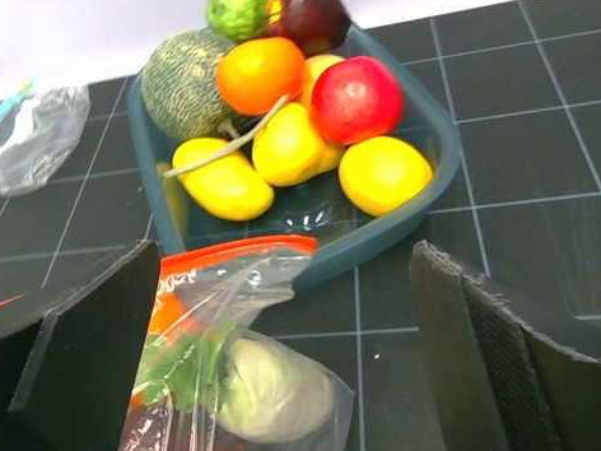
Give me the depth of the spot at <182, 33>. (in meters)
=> Approximately 0.487 m.
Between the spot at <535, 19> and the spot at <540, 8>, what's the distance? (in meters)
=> Approximately 0.023 m.
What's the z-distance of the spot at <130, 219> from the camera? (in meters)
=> Approximately 0.526 m.
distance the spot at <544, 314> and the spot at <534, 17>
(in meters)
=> Approximately 0.580 m.
